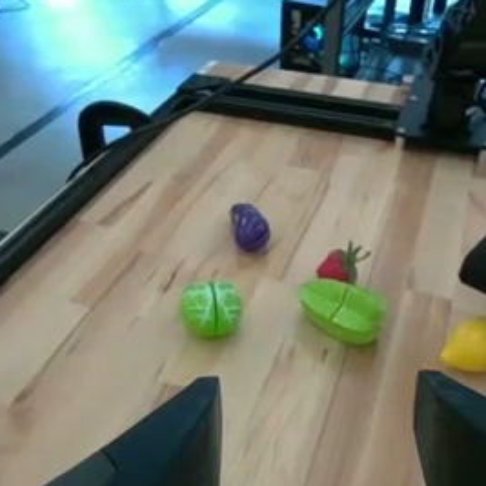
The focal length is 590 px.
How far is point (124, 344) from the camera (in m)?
0.495
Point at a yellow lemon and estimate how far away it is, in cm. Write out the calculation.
Location: (475, 352)
Endpoints: (469, 372), (483, 317)
Size in pixels = √((483 - 469)² + (372 - 317)²) = 57 px
Physical size ≈ 4.4 cm
Depth = focal length × physical size / size in pixels = 590 × 4.4 / 57 = 45.5 cm
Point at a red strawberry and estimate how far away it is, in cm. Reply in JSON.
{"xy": [337, 266], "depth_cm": 54.1}
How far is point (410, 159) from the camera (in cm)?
74.3
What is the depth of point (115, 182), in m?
0.691
